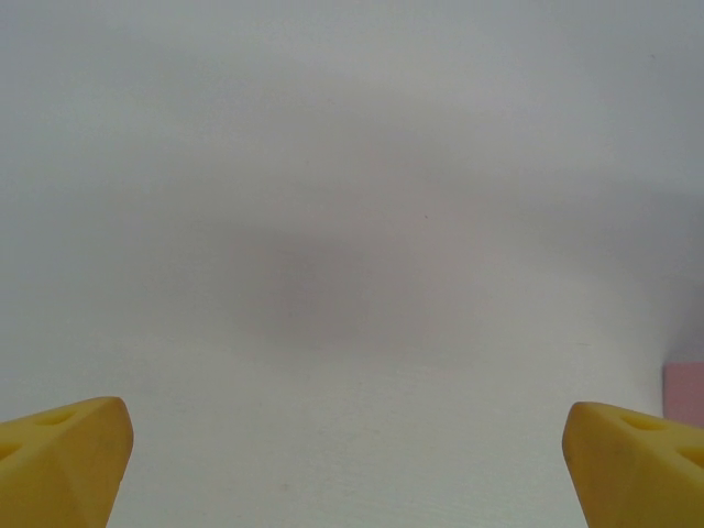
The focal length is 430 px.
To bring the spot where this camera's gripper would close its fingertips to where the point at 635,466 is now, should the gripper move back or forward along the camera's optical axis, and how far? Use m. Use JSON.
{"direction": "back", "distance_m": 0.020}

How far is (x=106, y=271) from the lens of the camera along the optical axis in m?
0.242

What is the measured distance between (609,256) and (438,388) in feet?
0.509

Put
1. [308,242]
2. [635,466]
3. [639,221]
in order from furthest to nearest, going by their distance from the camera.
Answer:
[639,221]
[308,242]
[635,466]

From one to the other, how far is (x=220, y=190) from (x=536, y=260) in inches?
8.19

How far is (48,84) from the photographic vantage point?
272 millimetres

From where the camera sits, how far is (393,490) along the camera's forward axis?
22.4cm

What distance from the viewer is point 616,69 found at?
34.6 centimetres

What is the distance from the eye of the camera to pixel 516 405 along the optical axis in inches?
9.83

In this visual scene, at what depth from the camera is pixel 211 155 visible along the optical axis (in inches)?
10.75

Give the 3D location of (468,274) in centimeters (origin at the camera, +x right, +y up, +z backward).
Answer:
(7.6, -0.7, -27.3)

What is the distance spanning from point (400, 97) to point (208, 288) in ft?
0.617

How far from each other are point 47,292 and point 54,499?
7.93 inches

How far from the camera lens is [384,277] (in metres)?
0.264

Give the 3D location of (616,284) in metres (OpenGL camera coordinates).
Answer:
(0.180, -0.014, -0.286)

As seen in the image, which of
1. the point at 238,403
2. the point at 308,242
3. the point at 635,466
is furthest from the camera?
the point at 308,242

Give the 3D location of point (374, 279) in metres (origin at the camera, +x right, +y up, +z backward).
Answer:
(0.016, -0.010, -0.263)

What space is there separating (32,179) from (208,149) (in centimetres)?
10.3

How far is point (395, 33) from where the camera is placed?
325 mm

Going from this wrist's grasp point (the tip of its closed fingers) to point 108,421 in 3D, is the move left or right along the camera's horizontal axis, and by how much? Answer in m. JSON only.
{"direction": "left", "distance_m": 0.050}

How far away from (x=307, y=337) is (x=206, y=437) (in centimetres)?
7.3

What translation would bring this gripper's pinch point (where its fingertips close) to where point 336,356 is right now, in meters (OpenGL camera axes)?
(-0.009, -0.018, -0.151)

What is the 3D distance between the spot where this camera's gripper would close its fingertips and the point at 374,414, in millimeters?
150

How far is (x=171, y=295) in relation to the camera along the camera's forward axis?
0.243 meters

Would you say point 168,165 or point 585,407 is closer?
point 585,407

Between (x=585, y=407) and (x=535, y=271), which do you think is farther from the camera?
(x=535, y=271)

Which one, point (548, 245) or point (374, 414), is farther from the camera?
point (548, 245)
